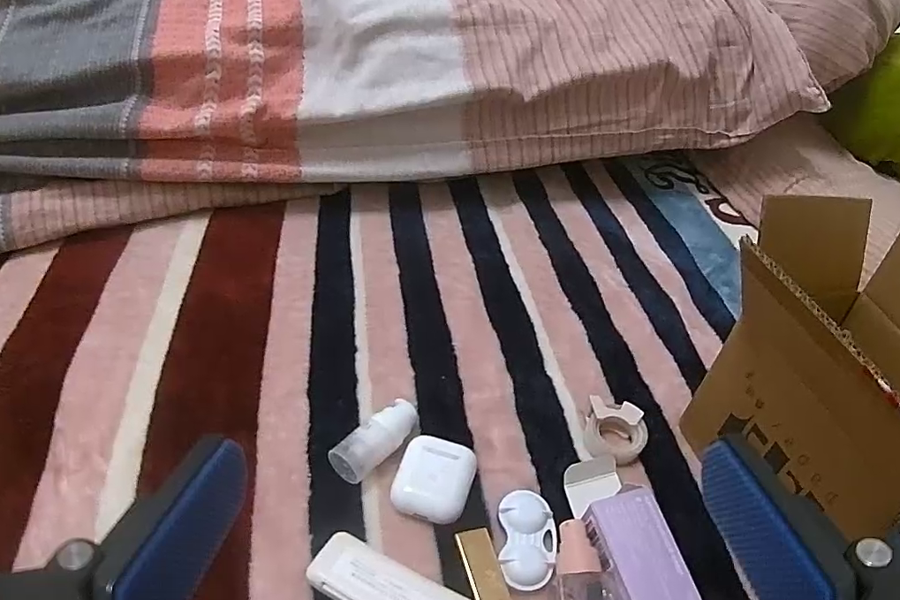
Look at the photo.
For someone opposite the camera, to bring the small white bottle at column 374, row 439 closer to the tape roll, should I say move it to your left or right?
Left

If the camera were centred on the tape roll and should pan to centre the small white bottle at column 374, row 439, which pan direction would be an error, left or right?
Right

